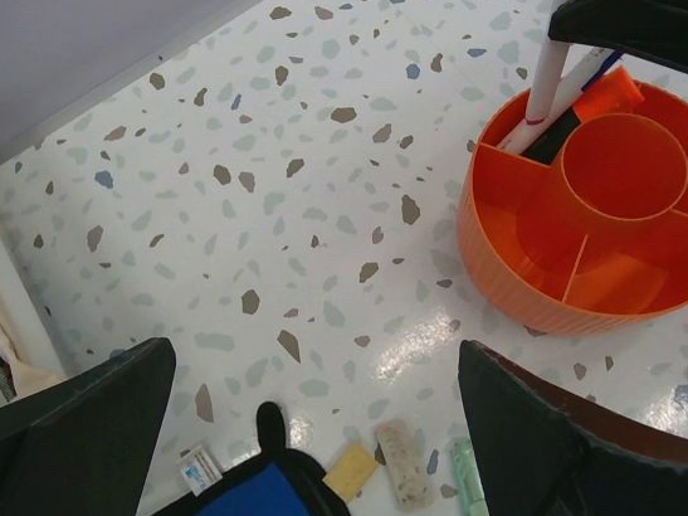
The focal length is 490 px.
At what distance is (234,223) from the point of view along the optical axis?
1.279ft

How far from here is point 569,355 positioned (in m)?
0.335

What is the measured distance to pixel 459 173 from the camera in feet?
1.267

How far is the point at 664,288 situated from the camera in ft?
1.011

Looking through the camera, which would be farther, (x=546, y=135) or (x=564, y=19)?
(x=546, y=135)

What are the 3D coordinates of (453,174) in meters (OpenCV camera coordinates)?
(0.086, -0.065, 0.386)

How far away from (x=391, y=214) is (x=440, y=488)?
19.7cm

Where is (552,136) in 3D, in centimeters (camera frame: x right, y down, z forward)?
(12.9, -7.5, 30.3)

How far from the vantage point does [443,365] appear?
1.118 feet

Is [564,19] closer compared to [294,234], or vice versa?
[564,19]

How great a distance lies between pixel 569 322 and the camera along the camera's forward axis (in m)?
0.273

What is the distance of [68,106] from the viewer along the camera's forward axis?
17.80 inches

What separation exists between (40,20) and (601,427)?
0.481 metres

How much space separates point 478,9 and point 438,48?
0.179 feet

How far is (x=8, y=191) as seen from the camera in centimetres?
41.9

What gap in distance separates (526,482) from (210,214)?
34.0cm

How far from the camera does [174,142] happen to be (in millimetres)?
419

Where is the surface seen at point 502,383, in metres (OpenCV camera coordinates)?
(0.035, 0.028, 0.109)

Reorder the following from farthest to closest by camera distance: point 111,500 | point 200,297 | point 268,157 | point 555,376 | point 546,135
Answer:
point 268,157 → point 200,297 → point 555,376 → point 546,135 → point 111,500

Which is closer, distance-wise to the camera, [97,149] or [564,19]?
[564,19]

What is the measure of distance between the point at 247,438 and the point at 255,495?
0.038 meters

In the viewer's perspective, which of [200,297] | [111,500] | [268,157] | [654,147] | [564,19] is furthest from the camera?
[268,157]

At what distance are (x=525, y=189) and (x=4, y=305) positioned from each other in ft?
1.014
